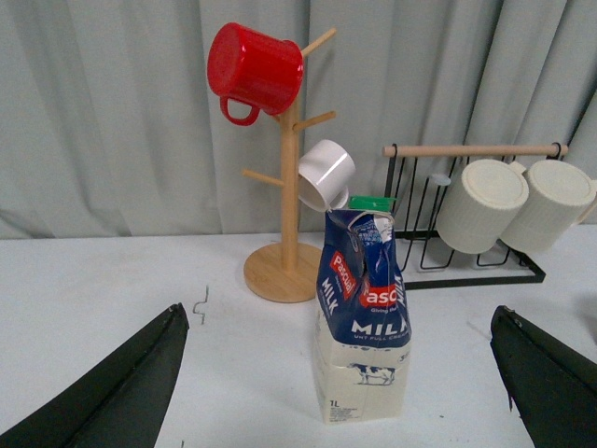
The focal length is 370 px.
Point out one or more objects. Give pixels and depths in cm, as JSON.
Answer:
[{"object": "milk", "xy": [363, 321], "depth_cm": 25.8}]

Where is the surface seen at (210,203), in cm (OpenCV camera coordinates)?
(-13.4, -3.9, 56.9)

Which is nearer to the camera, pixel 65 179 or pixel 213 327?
pixel 213 327

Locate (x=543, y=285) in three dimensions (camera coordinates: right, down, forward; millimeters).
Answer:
(343, 78, 517)

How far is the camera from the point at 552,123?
52.5cm

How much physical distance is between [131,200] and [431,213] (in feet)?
1.520

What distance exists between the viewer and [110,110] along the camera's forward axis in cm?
46.8

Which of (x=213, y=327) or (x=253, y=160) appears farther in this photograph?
(x=253, y=160)

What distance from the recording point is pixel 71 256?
1.836 feet

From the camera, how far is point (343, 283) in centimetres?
28.9

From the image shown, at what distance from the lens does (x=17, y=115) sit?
0.468 metres

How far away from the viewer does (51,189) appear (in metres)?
0.536

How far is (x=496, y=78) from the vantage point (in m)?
0.485

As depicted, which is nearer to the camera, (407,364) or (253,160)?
(407,364)

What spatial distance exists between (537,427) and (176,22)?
1.606 ft

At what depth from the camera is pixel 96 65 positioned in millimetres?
437

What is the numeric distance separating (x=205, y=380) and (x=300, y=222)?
30.1 centimetres

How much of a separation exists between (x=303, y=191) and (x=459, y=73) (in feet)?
0.837
